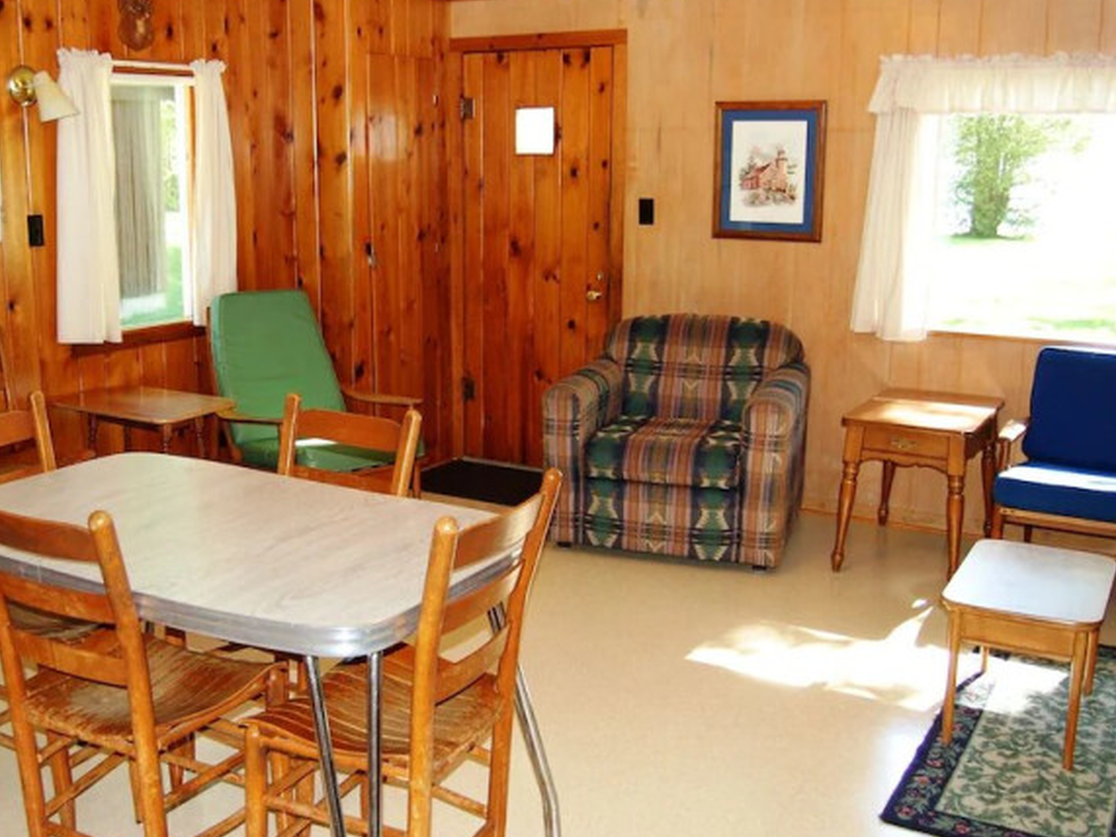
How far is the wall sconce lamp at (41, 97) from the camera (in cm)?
486.7
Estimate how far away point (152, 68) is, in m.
5.406
